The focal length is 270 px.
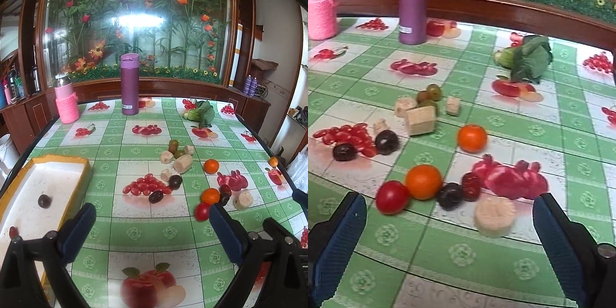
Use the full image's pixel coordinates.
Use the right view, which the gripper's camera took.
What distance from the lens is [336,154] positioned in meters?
0.27

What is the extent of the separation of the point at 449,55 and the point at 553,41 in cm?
24.4

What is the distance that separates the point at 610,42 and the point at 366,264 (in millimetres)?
1403

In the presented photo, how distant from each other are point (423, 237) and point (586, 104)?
365 mm

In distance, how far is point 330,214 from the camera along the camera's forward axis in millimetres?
229

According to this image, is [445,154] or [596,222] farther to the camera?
[445,154]

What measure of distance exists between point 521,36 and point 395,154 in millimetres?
434

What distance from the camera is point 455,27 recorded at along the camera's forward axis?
0.58 m

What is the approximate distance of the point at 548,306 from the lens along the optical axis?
0.616ft

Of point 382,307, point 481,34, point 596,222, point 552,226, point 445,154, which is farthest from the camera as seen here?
point 481,34

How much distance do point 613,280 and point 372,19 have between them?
0.75 metres

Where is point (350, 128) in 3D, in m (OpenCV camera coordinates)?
(-0.143, -0.031, 0.318)

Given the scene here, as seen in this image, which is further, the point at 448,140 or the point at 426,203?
the point at 448,140

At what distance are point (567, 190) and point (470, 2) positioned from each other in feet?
3.80

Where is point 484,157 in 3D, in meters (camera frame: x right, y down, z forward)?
(0.027, 0.004, 0.312)

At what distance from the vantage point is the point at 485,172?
29.5 cm

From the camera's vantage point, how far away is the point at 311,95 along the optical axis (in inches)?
14.30

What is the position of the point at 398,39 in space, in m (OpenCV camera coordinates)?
(-0.145, -0.262, 0.559)

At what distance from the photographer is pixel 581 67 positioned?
0.54 metres

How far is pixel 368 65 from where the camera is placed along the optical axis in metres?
0.45

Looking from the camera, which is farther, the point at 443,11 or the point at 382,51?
the point at 443,11

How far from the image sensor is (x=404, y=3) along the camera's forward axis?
47.7cm

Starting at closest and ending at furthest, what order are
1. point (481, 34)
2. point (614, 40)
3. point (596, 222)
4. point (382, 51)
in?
1. point (596, 222)
2. point (382, 51)
3. point (481, 34)
4. point (614, 40)
